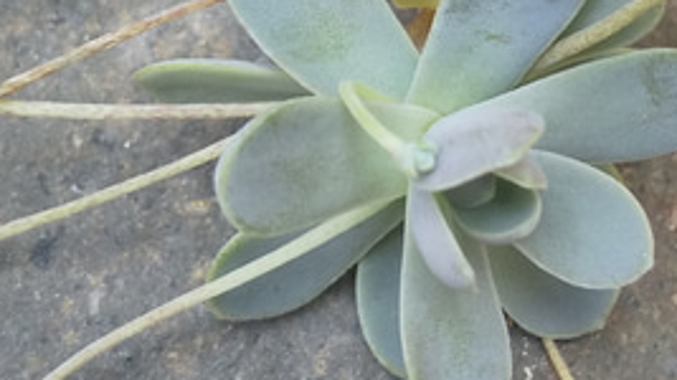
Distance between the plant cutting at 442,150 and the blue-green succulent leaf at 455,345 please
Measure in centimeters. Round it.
2 centimetres.

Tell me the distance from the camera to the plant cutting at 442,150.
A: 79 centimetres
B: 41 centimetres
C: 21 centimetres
C: 21 centimetres

